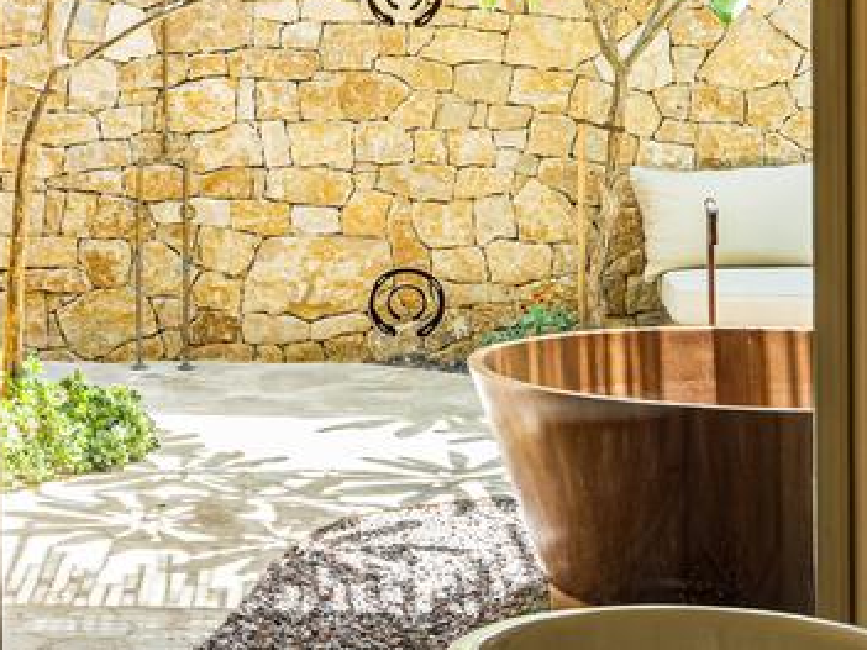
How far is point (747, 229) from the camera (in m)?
4.02
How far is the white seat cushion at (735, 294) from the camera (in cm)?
406.2
